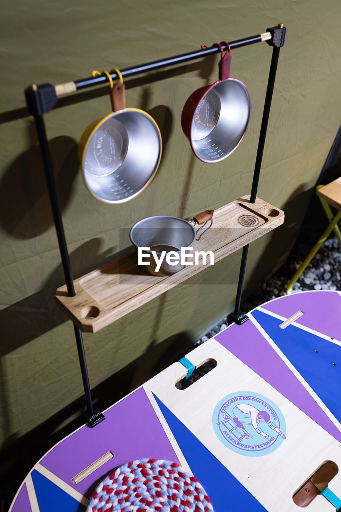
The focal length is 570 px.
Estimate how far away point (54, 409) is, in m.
1.267
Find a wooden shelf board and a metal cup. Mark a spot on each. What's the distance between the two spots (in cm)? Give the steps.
Wooden shelf board: pixel (144, 286), depth ≈ 95.6 cm
Metal cup: pixel (217, 115), depth ≈ 97.9 cm
Offset in the image plane ≈ 31.5 cm
Depth offset = 97.9 - 95.6 = 2.3 cm
Distance = sqrt(offset in the image plane^2 + depth offset^2) = sqrt(31.5^2 + 2.3^2) = 31.6 cm
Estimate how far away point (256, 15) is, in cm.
105.4
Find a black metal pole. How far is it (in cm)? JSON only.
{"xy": [64, 259], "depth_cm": 86.5}
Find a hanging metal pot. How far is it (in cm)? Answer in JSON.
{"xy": [120, 150], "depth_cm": 87.7}
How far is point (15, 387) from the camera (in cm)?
112.8
